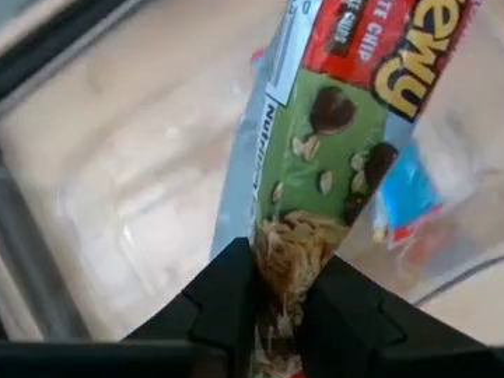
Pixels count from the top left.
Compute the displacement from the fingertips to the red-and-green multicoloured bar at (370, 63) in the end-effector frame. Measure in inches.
0.4 in right / 1.9 in up / 1.0 in back

